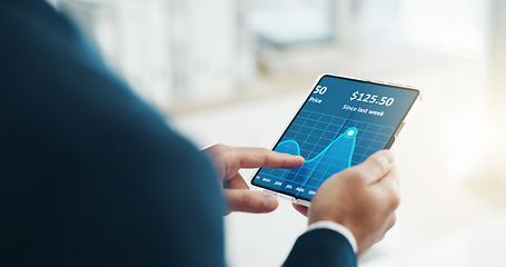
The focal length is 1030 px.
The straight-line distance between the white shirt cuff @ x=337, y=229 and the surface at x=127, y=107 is 384 mm.
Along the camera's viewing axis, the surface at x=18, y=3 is 1066 mm out.
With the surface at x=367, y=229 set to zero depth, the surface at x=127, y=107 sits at -336 mm.
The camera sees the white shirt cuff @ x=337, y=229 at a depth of 1305 mm.
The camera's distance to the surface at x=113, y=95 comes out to 1039 mm.
